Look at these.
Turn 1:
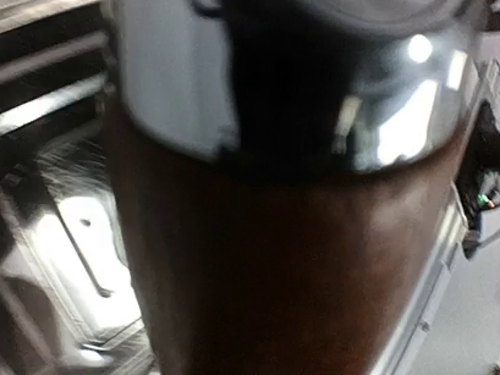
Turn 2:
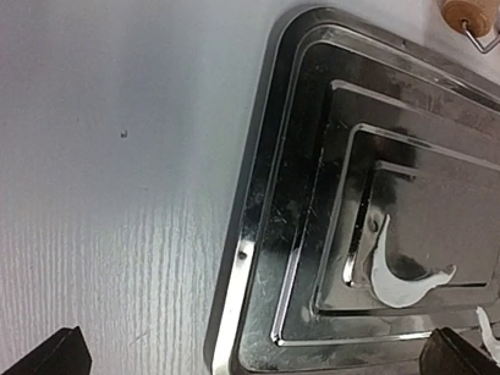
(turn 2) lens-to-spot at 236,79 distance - 22.9 centimetres.
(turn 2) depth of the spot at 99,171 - 21.0 centimetres.
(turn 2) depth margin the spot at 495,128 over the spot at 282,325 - 5.2 centimetres.
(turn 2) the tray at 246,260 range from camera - 24.2 centimetres.
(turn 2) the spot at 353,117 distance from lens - 25.9 centimetres.
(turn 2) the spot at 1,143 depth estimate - 19.0 centimetres.
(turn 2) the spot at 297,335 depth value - 26.8 centimetres.
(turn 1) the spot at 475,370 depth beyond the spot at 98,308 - 40.4 centimetres.
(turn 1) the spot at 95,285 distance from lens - 21.0 centimetres.
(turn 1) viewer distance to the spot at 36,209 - 18.9 centimetres.
